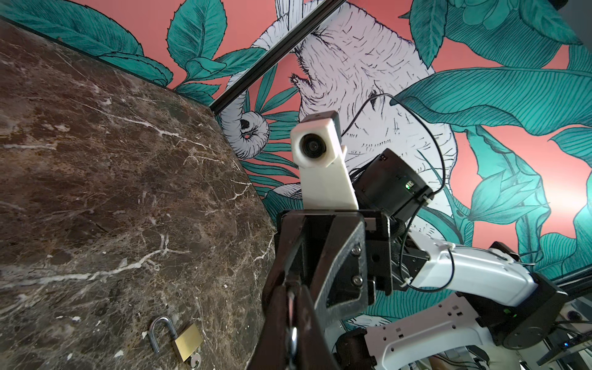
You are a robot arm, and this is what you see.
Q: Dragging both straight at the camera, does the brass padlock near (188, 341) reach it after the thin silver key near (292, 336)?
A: Yes.
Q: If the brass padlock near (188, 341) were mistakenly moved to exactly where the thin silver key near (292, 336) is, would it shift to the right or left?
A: Right.
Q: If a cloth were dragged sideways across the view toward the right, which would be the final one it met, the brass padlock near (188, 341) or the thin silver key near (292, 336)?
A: The thin silver key.
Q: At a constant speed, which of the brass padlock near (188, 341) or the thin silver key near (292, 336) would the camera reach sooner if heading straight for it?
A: The thin silver key.
